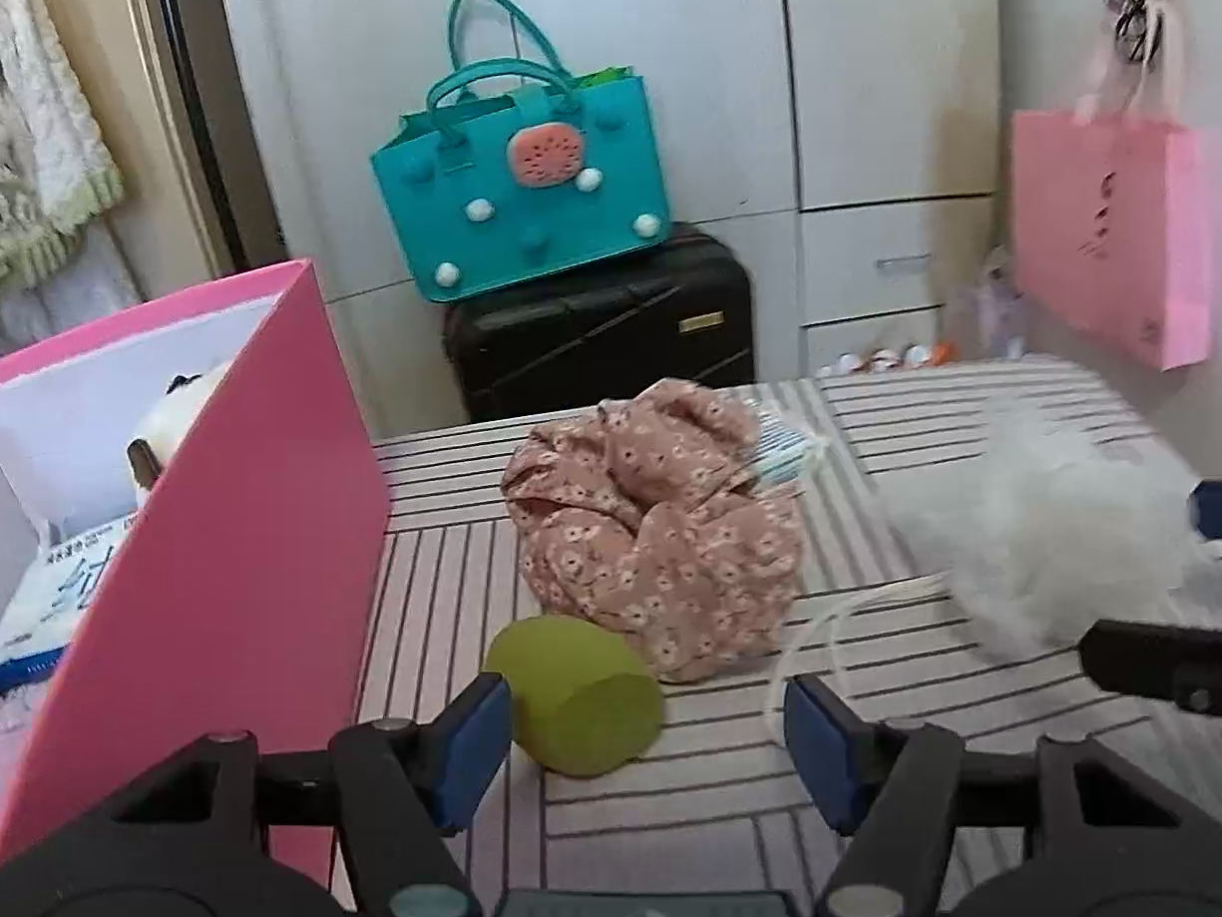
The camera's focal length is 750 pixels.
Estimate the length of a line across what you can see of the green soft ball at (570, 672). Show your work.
Actual size ≈ 4.5 cm
Edges: (545, 614), (611, 769)
Size in pixels = √((611 − 545)² + (769 − 614)²) = 168 px
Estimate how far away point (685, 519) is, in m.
0.210
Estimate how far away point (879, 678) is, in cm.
21.0
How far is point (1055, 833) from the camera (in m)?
0.068
